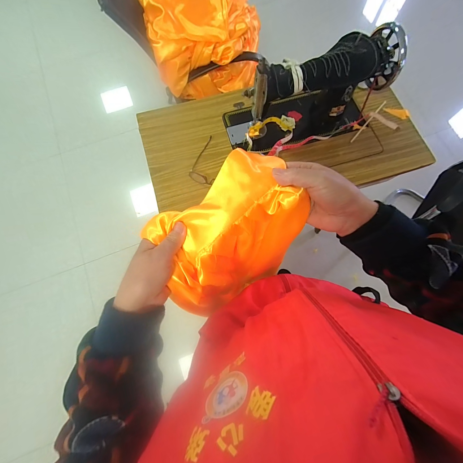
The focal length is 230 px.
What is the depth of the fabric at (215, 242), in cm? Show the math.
Endpoints: (172, 301), (304, 190)
Real size: about 23.2 cm
Size in pixels = sqrt((304 - 172)^2 + (301 - 190)^2) = 172 px
Distance from the camera = focal length * real size / size in pixels = 230 * 23.2 / 172 = 31.0 cm
